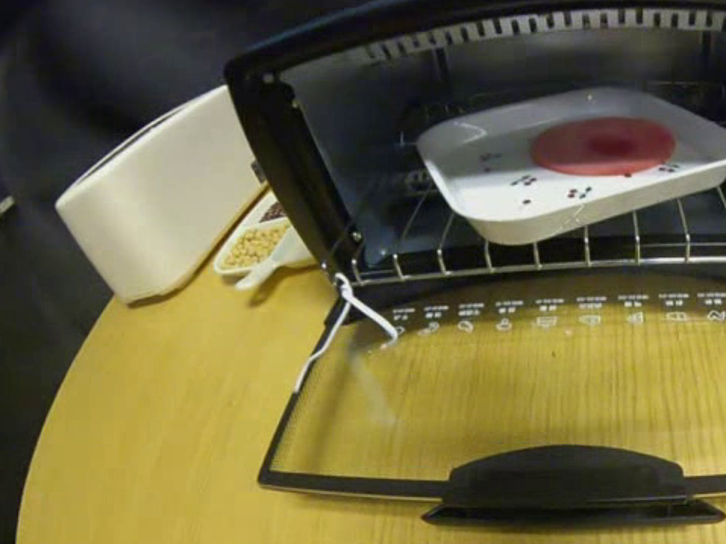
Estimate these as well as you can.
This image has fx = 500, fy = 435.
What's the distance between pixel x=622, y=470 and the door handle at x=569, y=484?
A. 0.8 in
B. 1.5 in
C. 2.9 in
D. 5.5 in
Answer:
A. 0.8 in
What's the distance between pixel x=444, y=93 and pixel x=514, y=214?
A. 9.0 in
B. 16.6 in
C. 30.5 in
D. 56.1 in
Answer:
A. 9.0 in
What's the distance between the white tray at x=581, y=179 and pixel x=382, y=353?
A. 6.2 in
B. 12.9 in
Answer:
A. 6.2 in
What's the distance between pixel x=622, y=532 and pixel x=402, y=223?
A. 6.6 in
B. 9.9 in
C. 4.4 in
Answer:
B. 9.9 in
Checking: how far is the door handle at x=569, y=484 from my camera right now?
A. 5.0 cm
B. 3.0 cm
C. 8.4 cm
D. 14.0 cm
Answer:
D. 14.0 cm
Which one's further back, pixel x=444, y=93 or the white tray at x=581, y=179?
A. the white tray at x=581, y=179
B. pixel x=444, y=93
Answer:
B. pixel x=444, y=93
